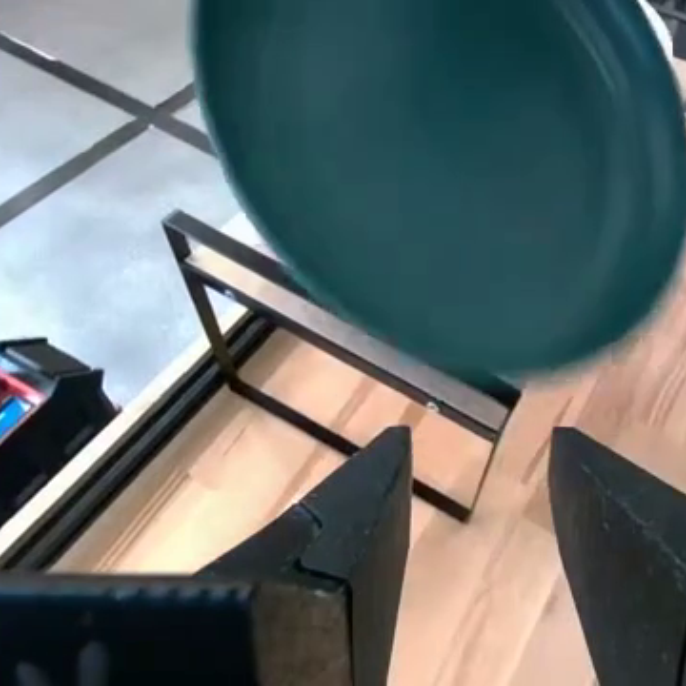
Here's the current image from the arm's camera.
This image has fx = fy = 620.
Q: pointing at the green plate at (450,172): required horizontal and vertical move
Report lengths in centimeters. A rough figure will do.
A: left by 0 cm / up by 4 cm
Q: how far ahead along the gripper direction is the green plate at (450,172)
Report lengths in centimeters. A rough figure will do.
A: 15 cm
